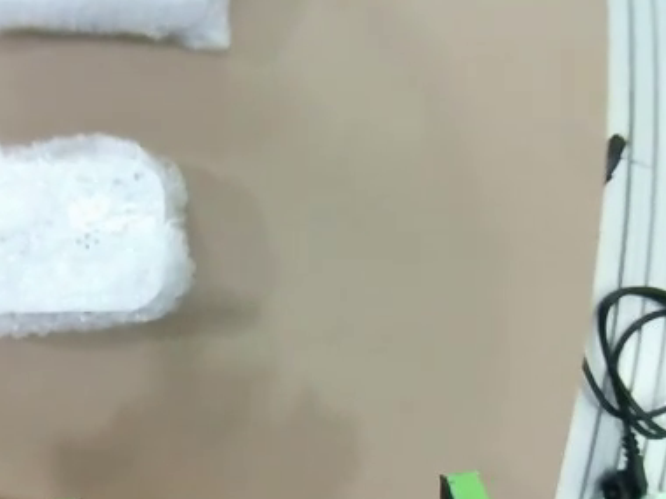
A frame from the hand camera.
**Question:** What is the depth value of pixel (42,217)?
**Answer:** approx. 267 millimetres

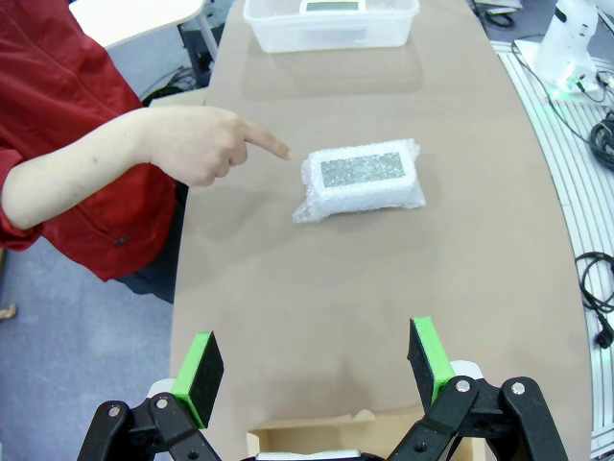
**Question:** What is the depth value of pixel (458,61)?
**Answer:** approx. 587 millimetres

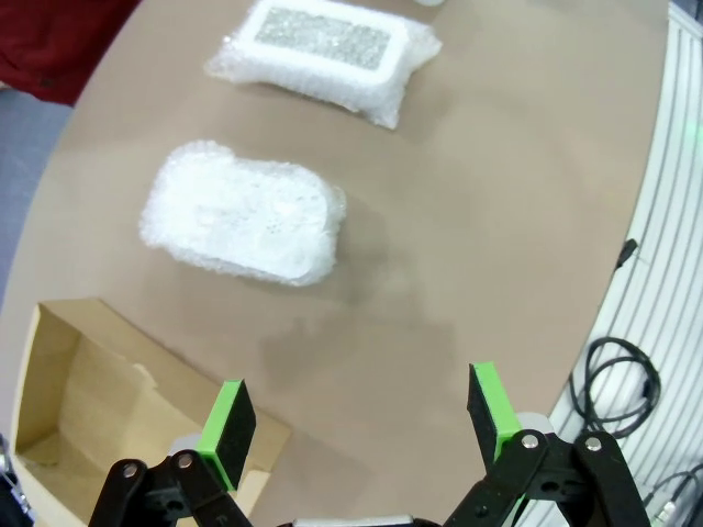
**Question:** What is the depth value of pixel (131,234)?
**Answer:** approx. 349 millimetres

